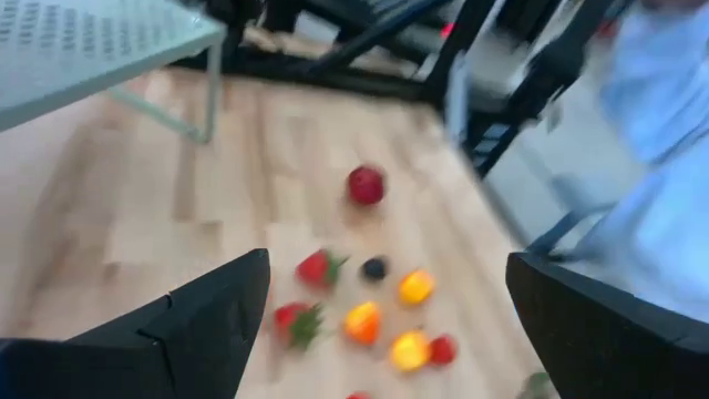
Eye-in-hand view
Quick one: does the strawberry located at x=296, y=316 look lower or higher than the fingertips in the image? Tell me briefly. In the image, the strawberry located at x=296, y=316 appears lower than the fingertips.
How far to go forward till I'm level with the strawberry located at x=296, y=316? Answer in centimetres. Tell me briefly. 13.3 centimetres along the approach axis.
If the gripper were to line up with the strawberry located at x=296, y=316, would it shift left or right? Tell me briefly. left
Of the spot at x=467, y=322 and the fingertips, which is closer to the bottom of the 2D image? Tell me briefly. The spot at x=467, y=322 is nearer the bottom of the 2D image than the fingertips.
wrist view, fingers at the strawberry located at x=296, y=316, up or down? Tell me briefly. Head down to aim at the strawberry located at x=296, y=316.
